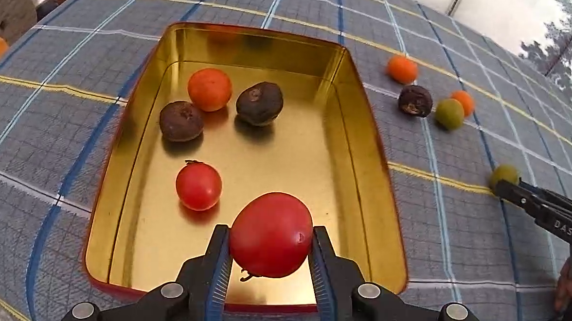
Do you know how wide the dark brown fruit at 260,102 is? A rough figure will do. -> Close to 4 centimetres.
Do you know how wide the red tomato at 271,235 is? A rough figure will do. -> Close to 3 centimetres.
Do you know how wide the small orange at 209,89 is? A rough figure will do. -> Close to 4 centimetres.
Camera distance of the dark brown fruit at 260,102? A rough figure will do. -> It's roughly 24 centimetres from the lens.
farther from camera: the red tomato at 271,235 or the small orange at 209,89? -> The small orange is further away.
